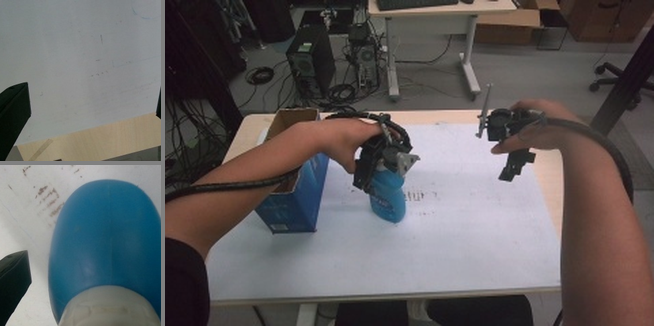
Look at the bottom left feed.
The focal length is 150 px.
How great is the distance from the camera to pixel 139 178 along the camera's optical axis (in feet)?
0.615

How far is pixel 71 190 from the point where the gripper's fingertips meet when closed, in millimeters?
125

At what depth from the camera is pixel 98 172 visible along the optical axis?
0.191m

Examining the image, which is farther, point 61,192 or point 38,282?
point 38,282

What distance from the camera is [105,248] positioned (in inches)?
2.76

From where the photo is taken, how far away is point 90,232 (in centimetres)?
7.3

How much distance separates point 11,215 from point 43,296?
14.9cm

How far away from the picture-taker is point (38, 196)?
210 millimetres

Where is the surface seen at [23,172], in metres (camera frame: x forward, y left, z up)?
(0.201, 0.079, 0.101)

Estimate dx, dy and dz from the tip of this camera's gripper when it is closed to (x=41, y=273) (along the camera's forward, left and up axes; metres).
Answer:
(0.137, 0.079, -0.040)

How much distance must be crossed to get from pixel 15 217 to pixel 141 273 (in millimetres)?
208

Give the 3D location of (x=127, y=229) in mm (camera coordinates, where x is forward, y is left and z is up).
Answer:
(74, -24, 8)

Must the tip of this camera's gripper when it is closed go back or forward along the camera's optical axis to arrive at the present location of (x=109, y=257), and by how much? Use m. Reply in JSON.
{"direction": "back", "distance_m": 0.044}

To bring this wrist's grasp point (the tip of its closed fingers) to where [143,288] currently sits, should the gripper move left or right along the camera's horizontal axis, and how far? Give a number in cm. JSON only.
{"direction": "right", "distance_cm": 1.8}

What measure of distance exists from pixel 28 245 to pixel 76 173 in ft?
0.430

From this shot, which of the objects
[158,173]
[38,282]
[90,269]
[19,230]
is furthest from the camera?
[38,282]

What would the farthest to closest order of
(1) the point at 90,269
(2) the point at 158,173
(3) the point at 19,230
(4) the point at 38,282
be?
(4) the point at 38,282, (3) the point at 19,230, (2) the point at 158,173, (1) the point at 90,269

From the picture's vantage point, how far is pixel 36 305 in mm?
273

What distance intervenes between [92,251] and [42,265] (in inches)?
7.48

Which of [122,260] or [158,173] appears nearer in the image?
[122,260]

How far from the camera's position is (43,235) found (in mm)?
228

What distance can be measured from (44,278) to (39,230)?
85mm

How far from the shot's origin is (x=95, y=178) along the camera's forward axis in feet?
0.635

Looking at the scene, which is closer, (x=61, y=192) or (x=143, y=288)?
(x=143, y=288)

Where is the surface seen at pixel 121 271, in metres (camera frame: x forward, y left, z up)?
(0.067, -0.019, -0.012)

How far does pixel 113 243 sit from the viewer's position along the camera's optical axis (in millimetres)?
71

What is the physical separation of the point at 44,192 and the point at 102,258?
172 mm
